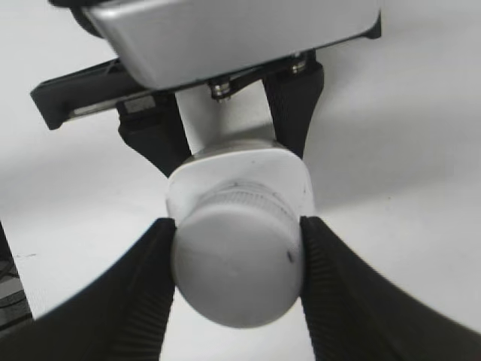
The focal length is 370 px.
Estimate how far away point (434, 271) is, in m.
0.23
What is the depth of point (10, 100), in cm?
24.7
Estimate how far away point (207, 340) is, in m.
0.26
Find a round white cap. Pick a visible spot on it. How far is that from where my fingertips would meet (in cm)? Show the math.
Where the fingertips would meet: at (238, 244), depth ~ 12.1 cm
Round white cap: at (236, 274), depth ~ 9.6 cm
Forward = object depth - fingertip depth = 9.6 - 12.1 = -2.5 cm
Right of the fingertips ~ 0.0 cm
Down from the fingertips ~ 0.3 cm
Straight-line distance = sqrt(forward**2 + right**2 + down**2) = sqrt((-2.5)**2 + 0.0**2 + 0.3**2) = 2.5 cm
